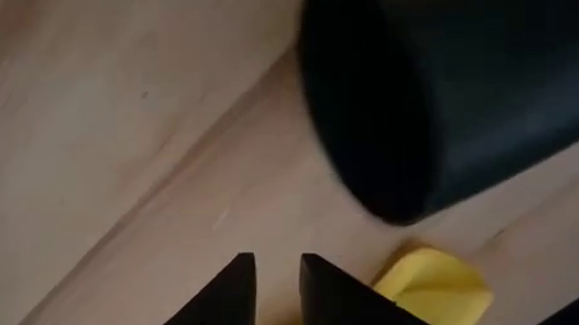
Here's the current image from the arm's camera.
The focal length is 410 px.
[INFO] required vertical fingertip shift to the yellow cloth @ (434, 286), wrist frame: Down: 2.8 inches
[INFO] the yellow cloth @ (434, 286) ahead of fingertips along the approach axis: 4.4 inches
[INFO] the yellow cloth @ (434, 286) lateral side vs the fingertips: Right
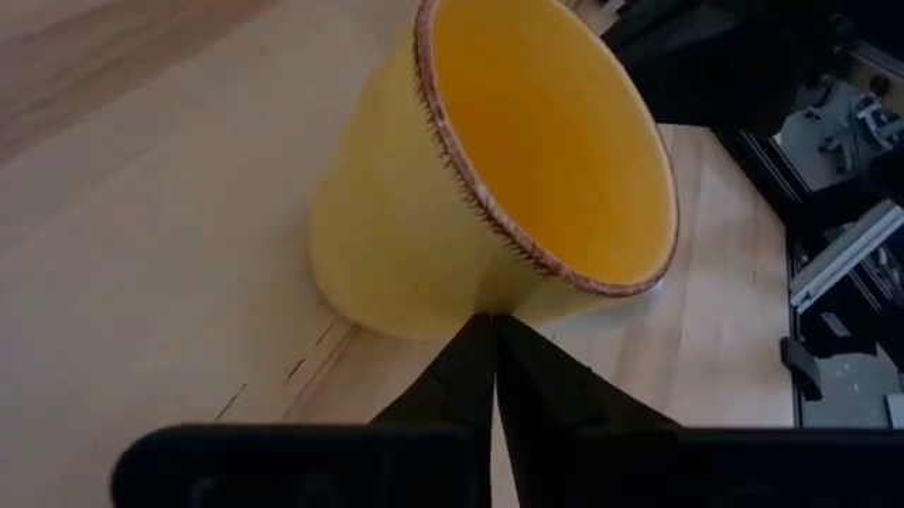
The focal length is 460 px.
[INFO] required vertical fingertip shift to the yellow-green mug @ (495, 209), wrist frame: Up: 1.4 inches
